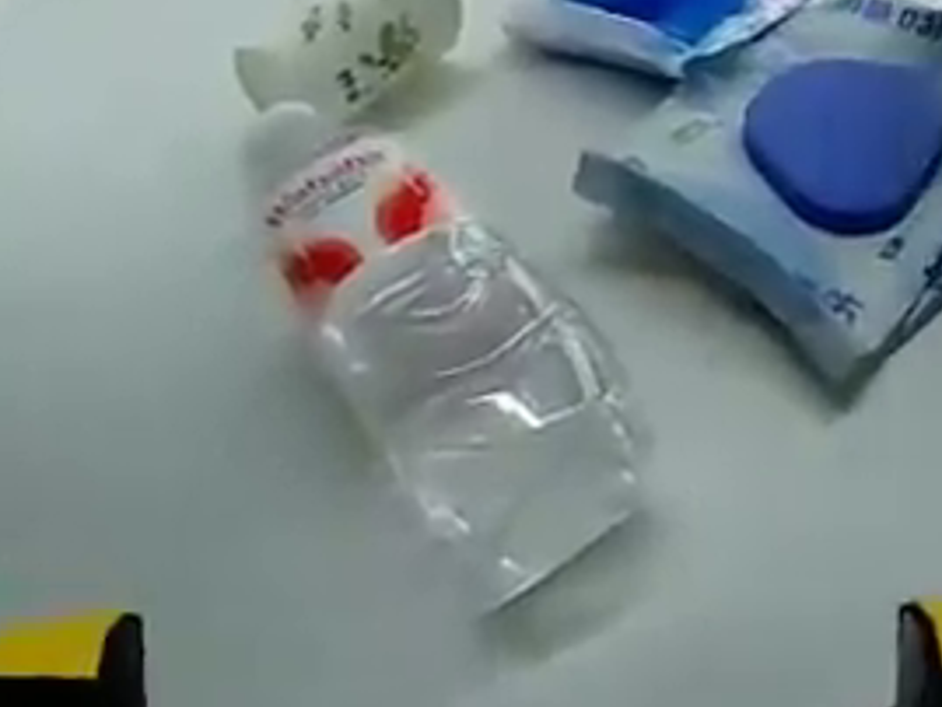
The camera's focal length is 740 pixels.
Would a gripper nudging the blue packet located at (852, 292) straight to the image's vertical midline push it left or right? Answer: Left.
From the camera's view, which side of the bottle located at (478, 379) faces away from the blue packet located at (852, 292), left or right, so a sideways reach there won't hit the blue packet located at (852, 292)? Answer: Left.
